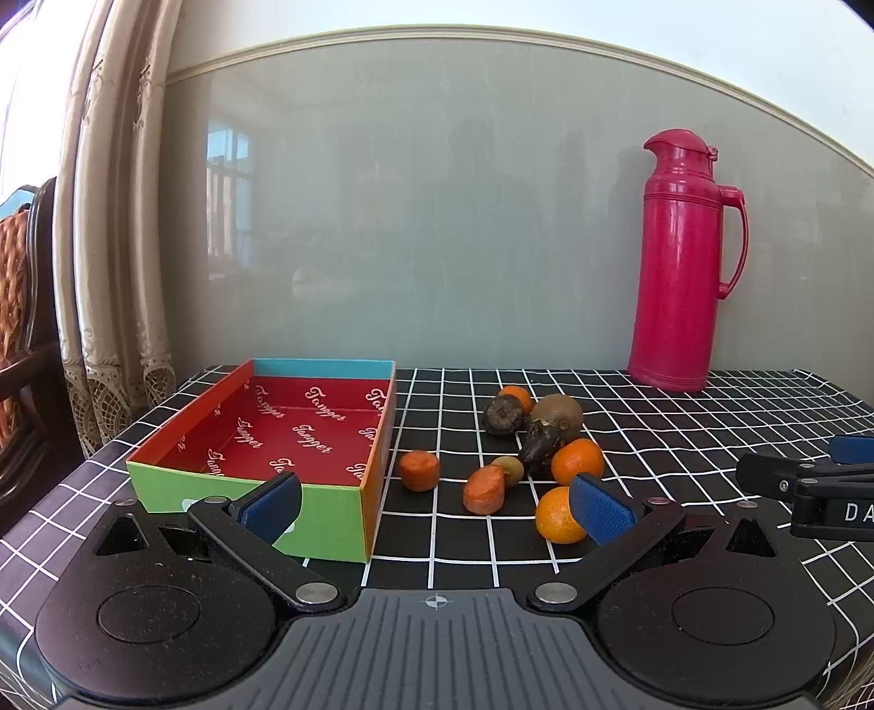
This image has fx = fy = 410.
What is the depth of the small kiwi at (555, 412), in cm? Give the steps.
Real size ~ 4.9 cm
Opposite edges: (539, 400), (580, 430)
Size in the image = sqrt((580 - 539)**2 + (430 - 400)**2) = 51 px
Distance from the camera = focal length * real size / size in the image = 410 * 4.9 / 51 = 39.4 cm
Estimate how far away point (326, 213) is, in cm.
56.2
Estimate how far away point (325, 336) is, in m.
0.618
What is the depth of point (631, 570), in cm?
6.6
